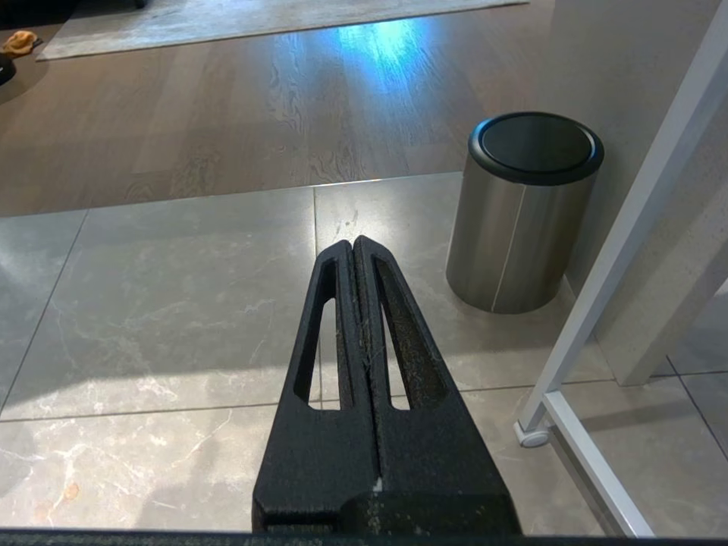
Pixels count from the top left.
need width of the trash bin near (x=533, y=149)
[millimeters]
In reality, the trash bin near (x=533, y=149) is 204 mm wide.
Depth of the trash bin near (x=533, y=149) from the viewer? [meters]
The z-distance from the camera to the trash bin near (x=533, y=149) is 0.776 m.
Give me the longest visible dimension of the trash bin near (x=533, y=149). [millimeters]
The longest measurement of the trash bin near (x=533, y=149) is around 364 mm.
